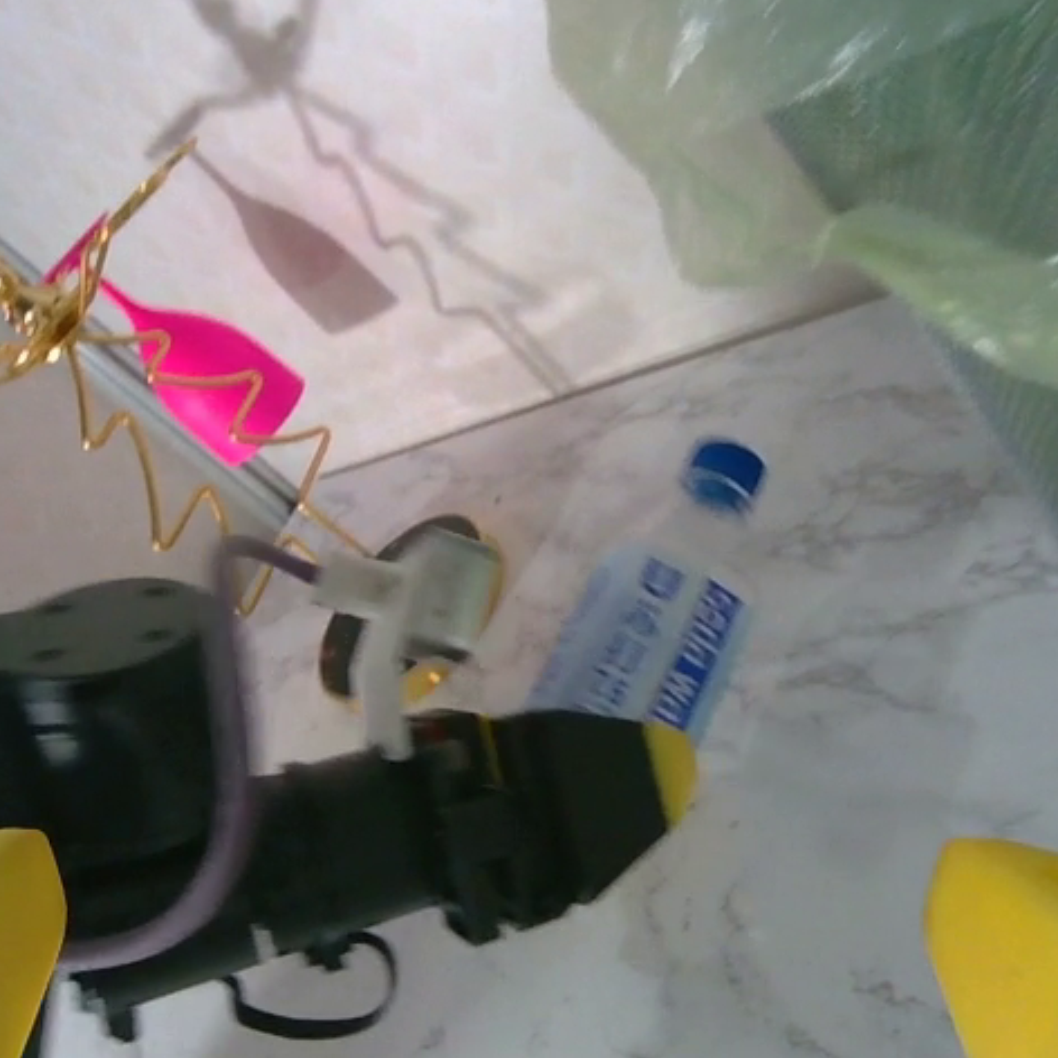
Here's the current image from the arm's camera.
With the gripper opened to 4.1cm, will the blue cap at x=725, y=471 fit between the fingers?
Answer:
yes
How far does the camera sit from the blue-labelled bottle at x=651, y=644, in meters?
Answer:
Close to 0.307m.
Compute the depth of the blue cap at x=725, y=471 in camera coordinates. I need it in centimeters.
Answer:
34.0cm from the camera.
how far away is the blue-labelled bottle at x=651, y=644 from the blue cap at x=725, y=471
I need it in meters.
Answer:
About 0.079m.
